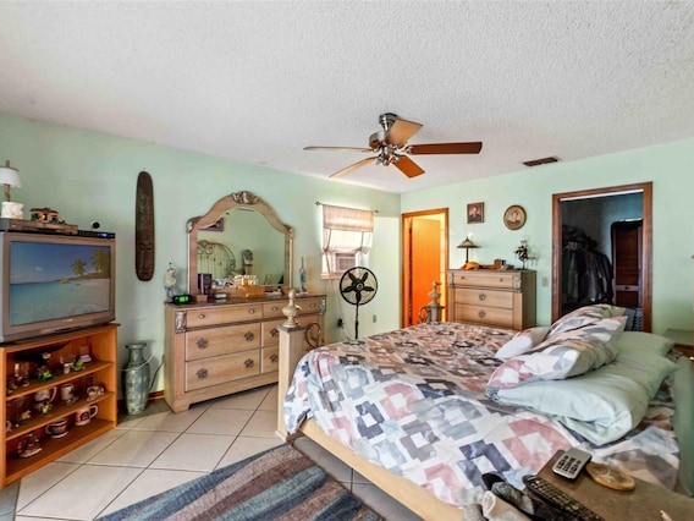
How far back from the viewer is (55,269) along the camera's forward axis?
2005 mm

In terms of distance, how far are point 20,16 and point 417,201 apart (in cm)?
431

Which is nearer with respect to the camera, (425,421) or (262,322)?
(425,421)

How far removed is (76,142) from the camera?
2490mm

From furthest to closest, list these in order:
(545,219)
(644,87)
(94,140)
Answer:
1. (545,219)
2. (94,140)
3. (644,87)

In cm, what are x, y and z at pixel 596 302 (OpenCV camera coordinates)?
(247, 42, 335)

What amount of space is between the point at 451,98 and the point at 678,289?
2.62 meters

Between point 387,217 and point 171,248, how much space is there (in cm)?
308

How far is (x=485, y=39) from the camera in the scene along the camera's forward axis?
60.2 inches

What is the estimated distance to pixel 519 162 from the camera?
343 centimetres

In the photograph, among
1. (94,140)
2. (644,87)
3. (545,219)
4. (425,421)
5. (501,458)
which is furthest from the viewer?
(545,219)

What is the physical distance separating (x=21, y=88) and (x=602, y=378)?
339cm

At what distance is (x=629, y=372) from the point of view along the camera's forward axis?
142 cm

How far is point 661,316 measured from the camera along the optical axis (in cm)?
297

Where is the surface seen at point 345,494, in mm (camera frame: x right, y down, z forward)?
(-14, 1269, 1764)

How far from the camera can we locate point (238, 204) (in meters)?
3.38

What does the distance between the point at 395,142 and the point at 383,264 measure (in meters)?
2.82

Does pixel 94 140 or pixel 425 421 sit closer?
pixel 425 421

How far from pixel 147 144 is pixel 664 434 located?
3.71 m

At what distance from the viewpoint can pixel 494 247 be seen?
13.3 ft

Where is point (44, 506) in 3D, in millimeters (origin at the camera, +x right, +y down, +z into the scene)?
(-1552, 1261, 1593)

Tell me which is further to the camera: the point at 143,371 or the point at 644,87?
the point at 143,371

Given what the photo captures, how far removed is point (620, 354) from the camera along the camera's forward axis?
1.66m
